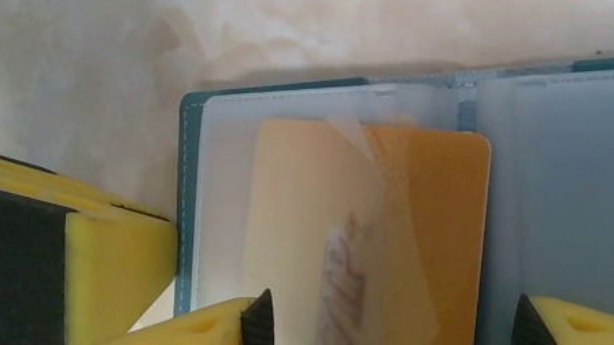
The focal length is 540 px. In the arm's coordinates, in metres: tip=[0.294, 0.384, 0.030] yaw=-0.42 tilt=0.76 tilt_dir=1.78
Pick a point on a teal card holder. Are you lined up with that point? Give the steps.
Teal card holder: at (609, 197)
Going straight down, the gripper lands at: (405, 318)
Offset right in the picture ≈ 0.034 m
Offset up in the picture ≈ 0.022 m
Picture right, in the arm's axes = (cos(yaw), sin(yaw)) = (cos(-0.42), sin(-0.42)) = (0.913, -0.408)
Picture up, in the arm's axes = (-sin(yaw), cos(yaw)) = (0.408, 0.913)
Move = offset right × picture right + offset up × picture up = 0.034 × (0.913, -0.408) + 0.022 × (0.408, 0.913) = (0.040, 0.006) m
Target = tip + move = (0.294, 0.384) + (0.040, 0.006) = (0.334, 0.390) m
Length of the move = √(0.040² + 0.006²) = 0.040 m
Lined up (within 0.02 m)? 0.040 ≥ 0.02, so no
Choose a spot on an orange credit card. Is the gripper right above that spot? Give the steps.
Orange credit card: at (437, 252)
Going straight down, the gripper lands at: (405, 318)
Offset right in the picture ≈ 0.006 m
Offset up in the picture ≈ 0.013 m
Picture right, in the arm's axes = (cos(yaw), sin(yaw)) = (cos(-0.42), sin(-0.42)) = (0.913, -0.408)
Picture up, in the arm's axes = (-sin(yaw), cos(yaw)) = (0.408, 0.913)
Move = offset right × picture right + offset up × picture up = 0.006 × (0.913, -0.408) + 0.013 × (0.408, 0.913) = (0.011, 0.009) m
Target = tip + move = (0.294, 0.384) + (0.011, 0.009) = (0.305, 0.393) m
Length of the move = √(0.011² + 0.009²) = 0.014 m
Lined up (within 0.02 m)? 0.014 < 0.02, so yes
